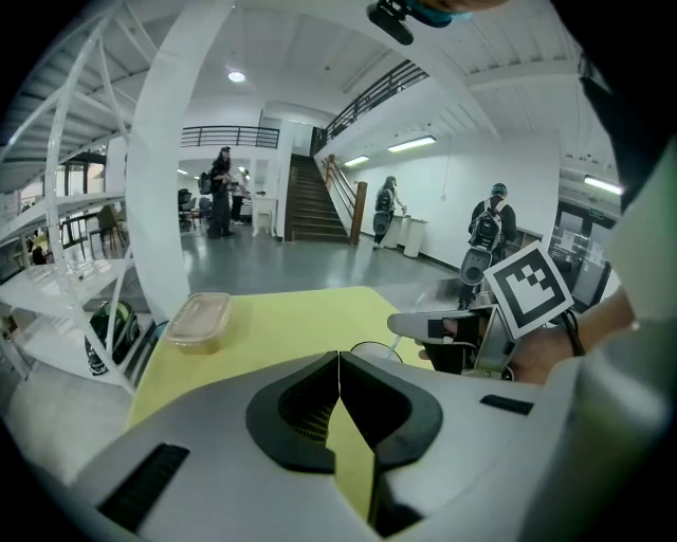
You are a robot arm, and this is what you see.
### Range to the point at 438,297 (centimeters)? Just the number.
213.5

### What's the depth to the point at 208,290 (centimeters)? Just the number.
109.2

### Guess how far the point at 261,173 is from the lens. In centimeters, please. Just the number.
513.6

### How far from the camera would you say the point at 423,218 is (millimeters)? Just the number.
3102

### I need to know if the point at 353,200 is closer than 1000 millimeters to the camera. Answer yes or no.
No

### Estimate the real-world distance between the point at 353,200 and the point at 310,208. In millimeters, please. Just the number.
1029

